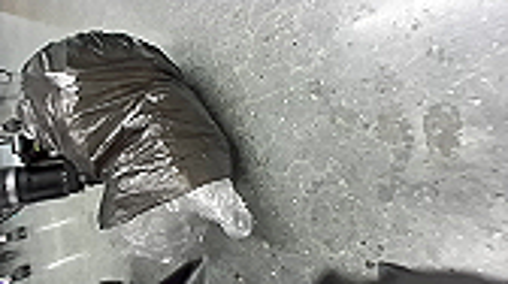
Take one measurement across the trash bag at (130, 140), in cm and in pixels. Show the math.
True size ~ 22.7 cm
Opposite edges: (60, 40), (171, 198)
Size in the image = sqrt((171 - 60)**2 + (198 - 40)**2) = 193 px
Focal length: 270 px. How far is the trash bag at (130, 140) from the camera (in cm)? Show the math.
Distance = focal length * true size / size in the image = 270 * 22.7 / 193 = 31.8 cm
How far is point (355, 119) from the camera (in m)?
0.289
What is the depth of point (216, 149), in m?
0.325
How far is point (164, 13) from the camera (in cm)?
50.6
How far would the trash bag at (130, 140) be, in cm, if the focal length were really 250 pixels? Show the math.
Distance = focal length * true size / size in the image = 250 * 22.7 / 193 = 29.4 cm
